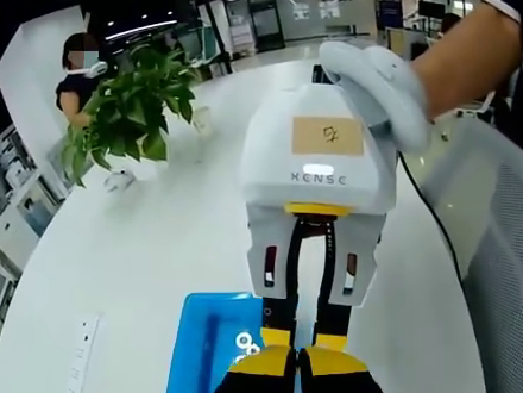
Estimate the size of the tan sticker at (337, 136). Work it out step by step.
Physical span ≈ 2.6 cm
Endpoints: (292, 135), (363, 137)
Span in the image = sqrt((363 - 292)^2 + (137 - 135)^2) = 71 px
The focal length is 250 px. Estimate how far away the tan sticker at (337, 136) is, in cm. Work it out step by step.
Depth = focal length * physical span / span in the image = 250 * 2.6 / 71 = 9.2 cm
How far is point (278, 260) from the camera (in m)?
0.158
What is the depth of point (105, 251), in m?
0.433
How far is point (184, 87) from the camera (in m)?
0.458
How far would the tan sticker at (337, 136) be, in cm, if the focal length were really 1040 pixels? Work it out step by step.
Depth = focal length * physical span / span in the image = 1040 * 2.6 / 71 = 38.1 cm
